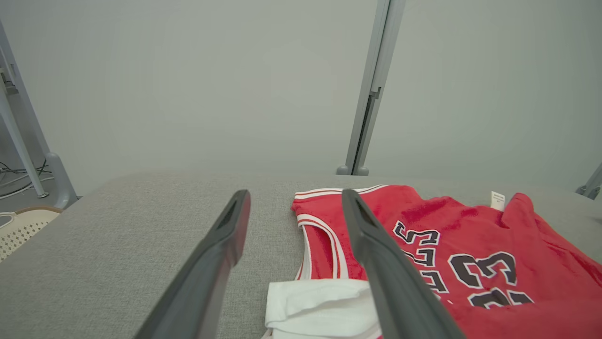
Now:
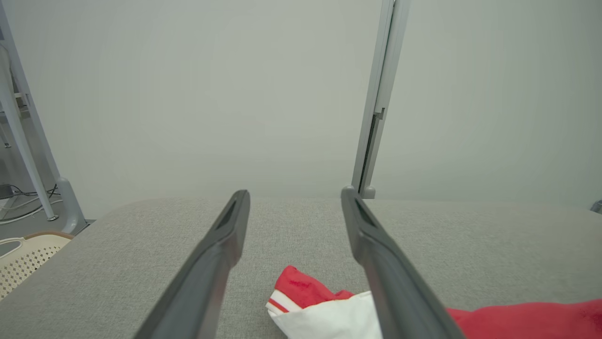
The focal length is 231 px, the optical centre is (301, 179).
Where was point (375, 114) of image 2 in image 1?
[371, 94]
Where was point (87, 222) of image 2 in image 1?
[77, 197]
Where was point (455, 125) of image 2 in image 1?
[450, 106]
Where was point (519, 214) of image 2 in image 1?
[506, 192]
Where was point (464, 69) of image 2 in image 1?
[461, 50]
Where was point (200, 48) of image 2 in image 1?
[193, 18]
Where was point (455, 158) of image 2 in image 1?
[448, 140]
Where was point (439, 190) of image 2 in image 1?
[431, 172]
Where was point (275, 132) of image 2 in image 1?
[271, 109]
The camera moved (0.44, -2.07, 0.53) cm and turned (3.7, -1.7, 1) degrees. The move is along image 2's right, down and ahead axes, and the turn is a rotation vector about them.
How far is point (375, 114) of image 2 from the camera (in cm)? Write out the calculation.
Match in image 1: (371, 94)
Lens distortion: small
Without the rotation = (371, 94) rotated by (-3.7, 1.7, -1) degrees = (376, 109)
Disparity in y = 109 − 114 = -5 px, too small to triangulate
Estimated depth ≈ 71.7 cm
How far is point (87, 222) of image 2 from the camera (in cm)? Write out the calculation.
Match in image 1: (77, 197)
Lens distortion: too large to triangulate
Estimated depth ≈ 82.6 cm
